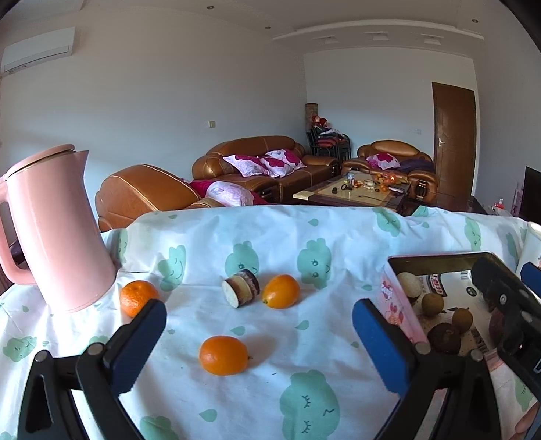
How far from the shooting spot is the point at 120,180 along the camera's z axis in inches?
41.60

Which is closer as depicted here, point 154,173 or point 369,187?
point 154,173

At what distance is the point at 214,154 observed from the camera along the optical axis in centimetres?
255.6

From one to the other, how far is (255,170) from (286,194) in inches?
16.55

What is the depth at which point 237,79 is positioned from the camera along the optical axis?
2.783 m

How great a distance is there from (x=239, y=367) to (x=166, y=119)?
258.5 cm

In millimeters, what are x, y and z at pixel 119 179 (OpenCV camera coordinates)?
(-848, -246, 1058)

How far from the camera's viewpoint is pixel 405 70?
9.577 feet

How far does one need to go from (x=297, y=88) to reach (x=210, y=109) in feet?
7.393

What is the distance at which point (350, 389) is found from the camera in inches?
5.06

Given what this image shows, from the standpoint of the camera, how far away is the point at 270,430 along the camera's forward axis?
0.339 feet

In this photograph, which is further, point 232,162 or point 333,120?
point 333,120

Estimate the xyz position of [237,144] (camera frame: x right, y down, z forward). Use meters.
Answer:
(-0.412, -0.974, 2.756)

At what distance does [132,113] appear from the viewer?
1794 millimetres

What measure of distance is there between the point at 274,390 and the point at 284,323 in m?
0.074

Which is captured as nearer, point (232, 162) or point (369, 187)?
point (369, 187)

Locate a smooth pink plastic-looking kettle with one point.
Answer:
(52, 227)

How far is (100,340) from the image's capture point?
0.519 ft
